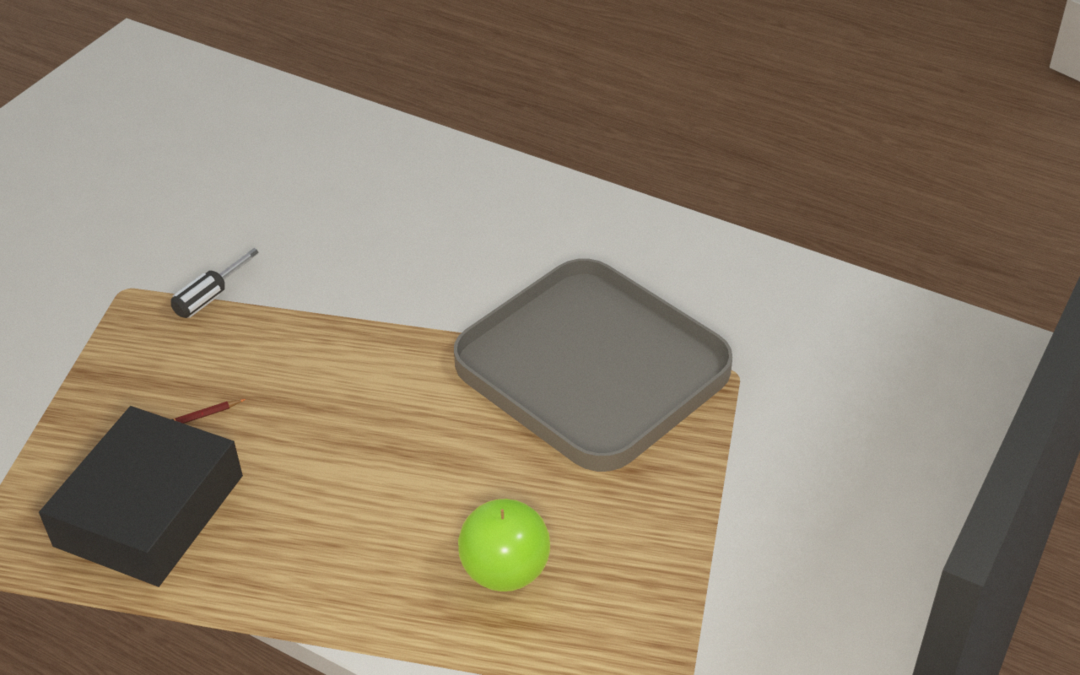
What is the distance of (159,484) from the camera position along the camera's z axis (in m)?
1.222

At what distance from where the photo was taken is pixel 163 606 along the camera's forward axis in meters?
1.192

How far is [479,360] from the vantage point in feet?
4.533

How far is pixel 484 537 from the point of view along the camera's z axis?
1.156m

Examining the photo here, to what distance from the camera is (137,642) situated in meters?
1.952

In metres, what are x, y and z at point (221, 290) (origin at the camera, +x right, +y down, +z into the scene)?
(-0.315, -0.046, 1.449)

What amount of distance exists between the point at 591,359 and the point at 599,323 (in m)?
0.050

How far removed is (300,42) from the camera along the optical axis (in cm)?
297.5

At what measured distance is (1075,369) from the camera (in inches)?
31.31

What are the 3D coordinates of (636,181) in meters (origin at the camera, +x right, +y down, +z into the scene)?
(0.174, -0.280, 2.632)

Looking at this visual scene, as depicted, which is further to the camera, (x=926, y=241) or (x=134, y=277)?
(x=926, y=241)

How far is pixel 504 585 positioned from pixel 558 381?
0.835 feet

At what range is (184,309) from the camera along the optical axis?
1.419 metres

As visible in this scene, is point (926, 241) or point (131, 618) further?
point (926, 241)

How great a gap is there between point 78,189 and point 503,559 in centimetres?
72.1

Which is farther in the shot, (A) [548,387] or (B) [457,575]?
(A) [548,387]

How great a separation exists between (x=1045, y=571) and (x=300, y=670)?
101.7 centimetres
